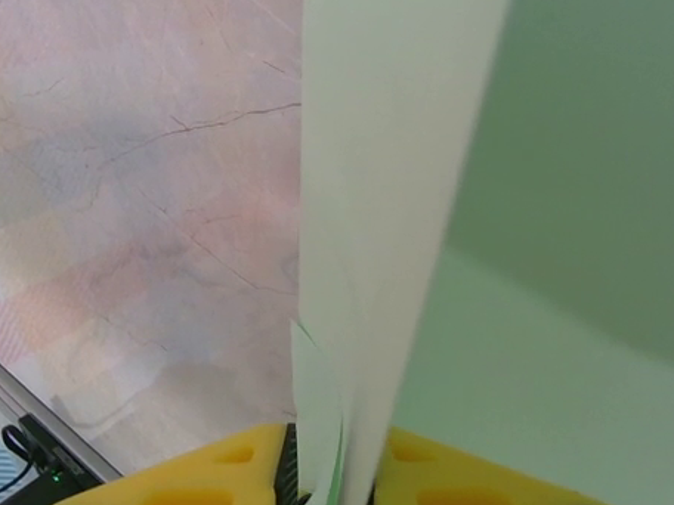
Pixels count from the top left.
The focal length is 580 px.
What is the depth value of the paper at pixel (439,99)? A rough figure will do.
0.11 m.
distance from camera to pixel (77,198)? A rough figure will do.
0.24 m.
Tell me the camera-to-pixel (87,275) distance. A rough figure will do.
0.27 m.
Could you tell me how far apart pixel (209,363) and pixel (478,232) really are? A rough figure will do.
0.14 m.
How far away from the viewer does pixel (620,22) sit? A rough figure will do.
0.08 m.
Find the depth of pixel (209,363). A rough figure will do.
0.22 m.
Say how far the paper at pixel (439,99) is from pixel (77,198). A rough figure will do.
0.19 m.
